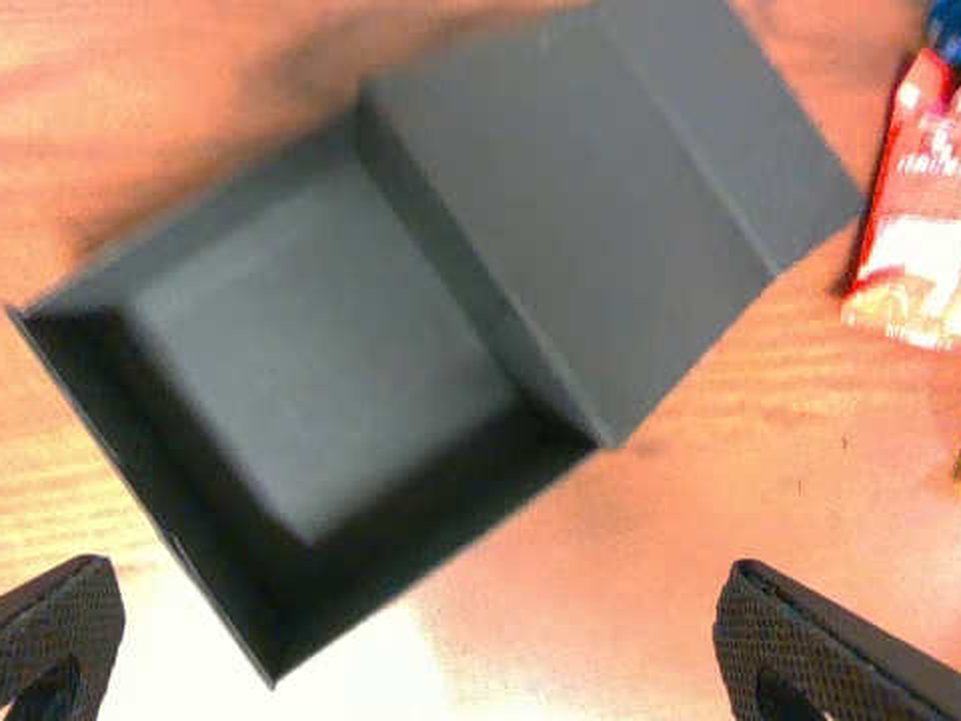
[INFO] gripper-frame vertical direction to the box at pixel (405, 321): Down
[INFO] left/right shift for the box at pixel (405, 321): Left: 0.004 m
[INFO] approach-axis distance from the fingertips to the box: 0.267 m
